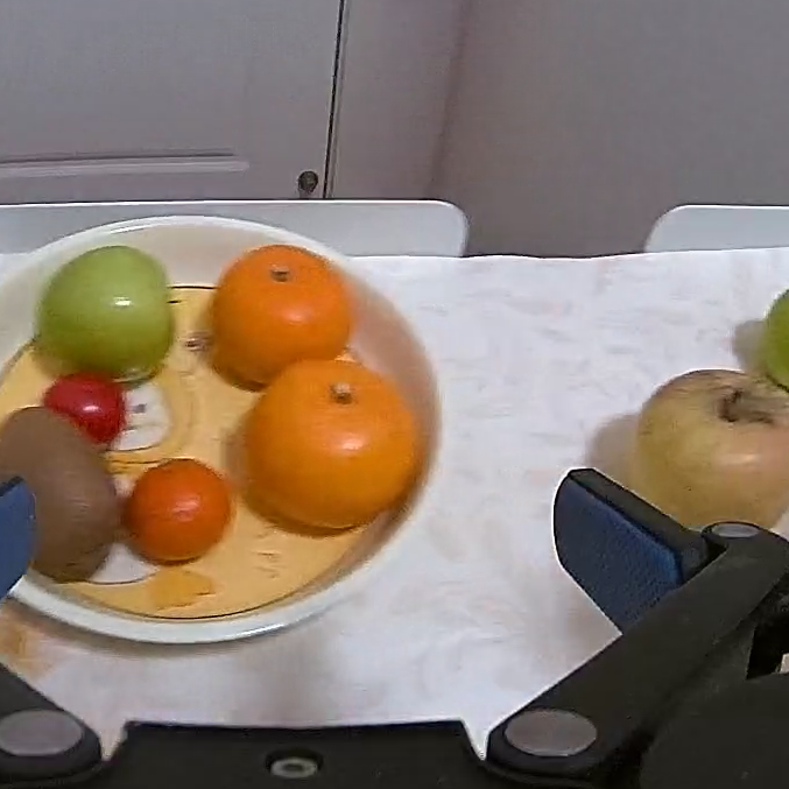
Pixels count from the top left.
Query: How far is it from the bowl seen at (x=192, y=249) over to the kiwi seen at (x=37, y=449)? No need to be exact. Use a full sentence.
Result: A straight line from the bowl seen at (x=192, y=249) to the kiwi seen at (x=37, y=449) would be 0.14 m long.
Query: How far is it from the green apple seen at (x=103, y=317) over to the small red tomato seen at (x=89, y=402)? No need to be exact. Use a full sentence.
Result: A straight line from the green apple seen at (x=103, y=317) to the small red tomato seen at (x=89, y=402) would be 0.03 m long.
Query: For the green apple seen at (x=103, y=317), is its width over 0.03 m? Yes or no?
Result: yes
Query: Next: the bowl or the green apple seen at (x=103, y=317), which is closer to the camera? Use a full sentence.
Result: Between the green apple seen at (x=103, y=317) and the bowl, the nearer to the camera turns out to be the green apple.
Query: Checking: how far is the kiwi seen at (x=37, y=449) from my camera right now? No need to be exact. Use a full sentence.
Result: The kiwi seen at (x=37, y=449) is at a depth of 0.27 m.
